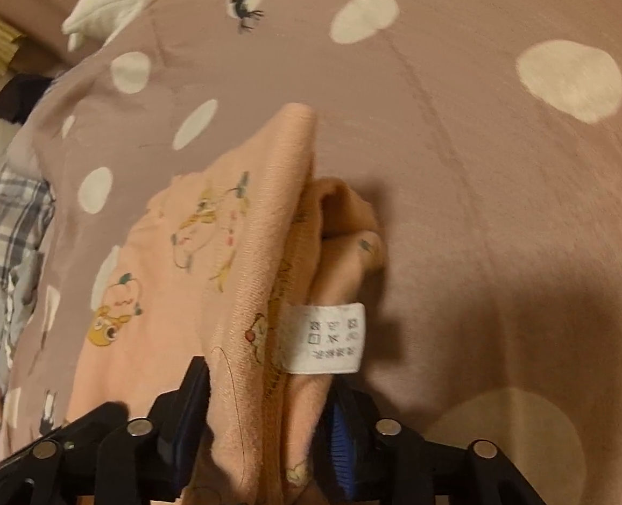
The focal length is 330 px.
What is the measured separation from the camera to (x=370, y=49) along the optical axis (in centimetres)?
21.0

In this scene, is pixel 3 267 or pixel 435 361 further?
pixel 3 267

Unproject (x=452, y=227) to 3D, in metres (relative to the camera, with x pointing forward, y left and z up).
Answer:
(0.120, -0.055, 0.010)

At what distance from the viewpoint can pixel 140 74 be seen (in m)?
0.363

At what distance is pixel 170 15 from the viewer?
0.350 meters

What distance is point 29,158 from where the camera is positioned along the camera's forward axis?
618mm

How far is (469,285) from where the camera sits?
0.351ft

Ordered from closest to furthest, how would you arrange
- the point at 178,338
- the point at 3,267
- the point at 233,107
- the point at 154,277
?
the point at 178,338 < the point at 154,277 < the point at 233,107 < the point at 3,267

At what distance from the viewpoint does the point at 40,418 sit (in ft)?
0.831

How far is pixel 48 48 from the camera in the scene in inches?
36.06

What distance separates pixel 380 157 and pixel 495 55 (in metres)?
0.102

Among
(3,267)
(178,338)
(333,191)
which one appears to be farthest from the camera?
(3,267)

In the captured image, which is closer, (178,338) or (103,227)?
(178,338)

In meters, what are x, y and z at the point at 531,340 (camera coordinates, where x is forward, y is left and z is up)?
(0.087, -0.072, -0.026)

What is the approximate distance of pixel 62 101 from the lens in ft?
1.316

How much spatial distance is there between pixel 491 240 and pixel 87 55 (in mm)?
1617

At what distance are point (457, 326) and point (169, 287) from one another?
130 millimetres

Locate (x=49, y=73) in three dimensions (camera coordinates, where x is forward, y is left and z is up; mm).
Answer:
(1007, 1154, 880)

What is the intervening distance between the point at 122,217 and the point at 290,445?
1.065 feet

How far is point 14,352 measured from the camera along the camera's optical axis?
0.412 meters

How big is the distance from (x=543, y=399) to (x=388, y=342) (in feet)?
0.196

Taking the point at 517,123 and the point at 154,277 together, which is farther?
the point at 154,277

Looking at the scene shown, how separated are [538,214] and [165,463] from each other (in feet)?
0.469
